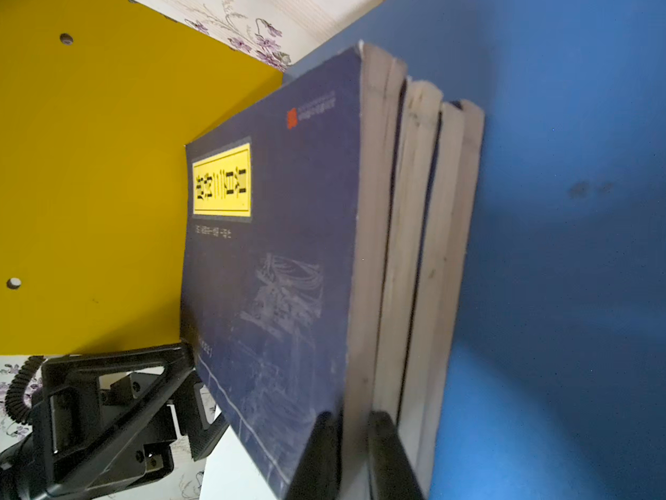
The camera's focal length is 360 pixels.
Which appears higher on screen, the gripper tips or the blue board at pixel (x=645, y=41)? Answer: The blue board at pixel (x=645, y=41) is higher in the picture.
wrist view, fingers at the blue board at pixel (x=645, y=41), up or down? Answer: In my own camera frame, to point at the blue board at pixel (x=645, y=41) I have to go up.
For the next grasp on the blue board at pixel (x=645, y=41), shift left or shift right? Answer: To reach the blue board at pixel (x=645, y=41), the hand has to go right.
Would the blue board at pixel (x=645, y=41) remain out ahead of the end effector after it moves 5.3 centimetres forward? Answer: nope
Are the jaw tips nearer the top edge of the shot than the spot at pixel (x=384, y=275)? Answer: Nope.
